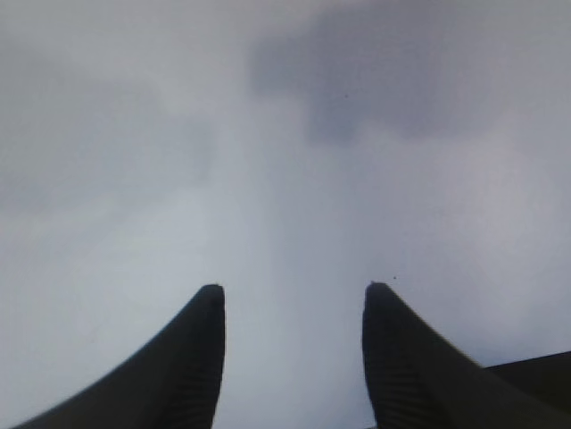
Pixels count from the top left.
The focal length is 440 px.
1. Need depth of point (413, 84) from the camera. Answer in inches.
~8.7 in.
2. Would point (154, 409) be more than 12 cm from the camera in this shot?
No.
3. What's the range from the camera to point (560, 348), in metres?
~0.254 m.
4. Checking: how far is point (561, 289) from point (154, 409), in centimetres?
~25.0 cm.
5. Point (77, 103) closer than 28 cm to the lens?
Yes.
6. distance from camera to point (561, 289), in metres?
~0.246 m.
